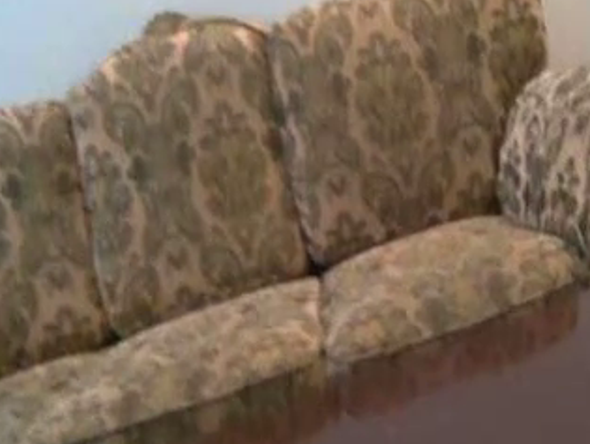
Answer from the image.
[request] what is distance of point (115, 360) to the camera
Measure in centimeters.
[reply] Approx. 138 cm.
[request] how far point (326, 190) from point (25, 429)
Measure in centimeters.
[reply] Approx. 79 cm.
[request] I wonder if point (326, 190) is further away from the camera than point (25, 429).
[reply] Yes.
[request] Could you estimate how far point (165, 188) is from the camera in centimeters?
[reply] Approx. 167 cm.
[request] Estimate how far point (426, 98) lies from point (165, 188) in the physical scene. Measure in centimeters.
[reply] Approx. 69 cm.
